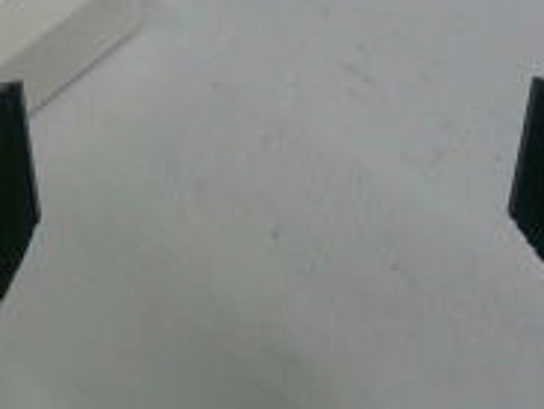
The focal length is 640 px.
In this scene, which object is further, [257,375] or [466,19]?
[466,19]

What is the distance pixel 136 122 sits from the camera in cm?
21.5

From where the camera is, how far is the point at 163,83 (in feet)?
0.729

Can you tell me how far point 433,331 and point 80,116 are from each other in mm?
132

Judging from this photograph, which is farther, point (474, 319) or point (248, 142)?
point (248, 142)

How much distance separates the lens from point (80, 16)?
0.656 ft

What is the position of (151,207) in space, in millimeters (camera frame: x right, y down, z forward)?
(-39, 1, 202)

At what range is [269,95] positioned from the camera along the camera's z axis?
223 mm

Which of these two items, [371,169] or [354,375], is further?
[371,169]

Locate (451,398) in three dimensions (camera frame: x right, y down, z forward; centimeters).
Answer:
(4.9, 5.3, 18.4)

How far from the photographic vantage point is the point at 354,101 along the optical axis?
22.4 centimetres

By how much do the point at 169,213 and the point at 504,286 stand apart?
10.4cm

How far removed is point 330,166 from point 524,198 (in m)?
0.104

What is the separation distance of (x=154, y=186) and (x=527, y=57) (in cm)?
14.3

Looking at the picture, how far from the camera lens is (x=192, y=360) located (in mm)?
184

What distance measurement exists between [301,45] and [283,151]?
0.148 ft

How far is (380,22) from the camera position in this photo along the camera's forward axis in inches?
9.43

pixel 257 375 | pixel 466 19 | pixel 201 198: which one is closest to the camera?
pixel 257 375

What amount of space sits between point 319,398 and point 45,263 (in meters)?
0.090

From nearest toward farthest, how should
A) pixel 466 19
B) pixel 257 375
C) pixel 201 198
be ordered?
pixel 257 375 → pixel 201 198 → pixel 466 19

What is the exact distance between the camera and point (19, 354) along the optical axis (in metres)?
0.181

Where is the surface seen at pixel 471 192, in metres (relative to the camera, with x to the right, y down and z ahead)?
(0.064, -0.004, 0.211)

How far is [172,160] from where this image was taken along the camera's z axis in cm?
21.0
